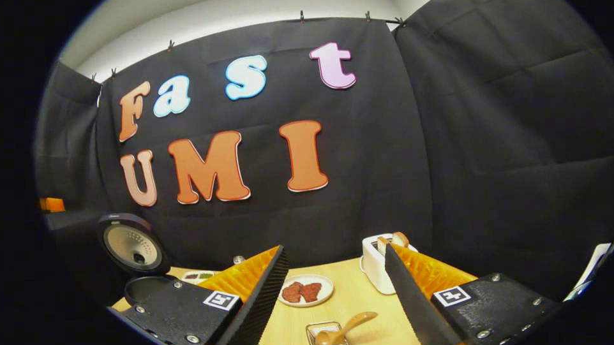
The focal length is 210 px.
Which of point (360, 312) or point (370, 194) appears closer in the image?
point (360, 312)

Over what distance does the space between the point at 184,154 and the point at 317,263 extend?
793mm

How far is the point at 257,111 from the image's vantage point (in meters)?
0.78

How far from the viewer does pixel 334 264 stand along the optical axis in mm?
748

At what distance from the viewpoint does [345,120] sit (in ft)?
2.61

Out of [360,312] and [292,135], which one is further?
[292,135]

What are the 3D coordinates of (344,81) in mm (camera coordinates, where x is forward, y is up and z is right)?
(777, 434, 150)

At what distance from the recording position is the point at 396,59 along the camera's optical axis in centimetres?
75.8

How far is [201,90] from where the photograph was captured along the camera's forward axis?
77.2cm

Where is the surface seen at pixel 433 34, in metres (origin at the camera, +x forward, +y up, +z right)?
(0.573, 0.688, 0.535)

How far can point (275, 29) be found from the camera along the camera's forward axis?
0.76m

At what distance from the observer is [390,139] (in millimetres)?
785

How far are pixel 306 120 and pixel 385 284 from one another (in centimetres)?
71.0

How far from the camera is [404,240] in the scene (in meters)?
0.48

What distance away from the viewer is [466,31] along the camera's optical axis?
399mm

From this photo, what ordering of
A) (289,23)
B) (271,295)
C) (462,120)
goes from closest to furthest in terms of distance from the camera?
(271,295) → (462,120) → (289,23)

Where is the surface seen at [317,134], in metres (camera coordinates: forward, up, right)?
(0.799, 0.169, 0.040)

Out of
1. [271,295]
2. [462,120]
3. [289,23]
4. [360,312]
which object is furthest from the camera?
[289,23]

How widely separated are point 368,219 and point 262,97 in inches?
28.65

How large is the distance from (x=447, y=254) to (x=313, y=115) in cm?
91.9

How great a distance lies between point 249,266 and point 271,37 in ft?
3.38

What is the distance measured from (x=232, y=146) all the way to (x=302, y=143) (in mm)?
290

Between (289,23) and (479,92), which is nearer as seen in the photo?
(479,92)
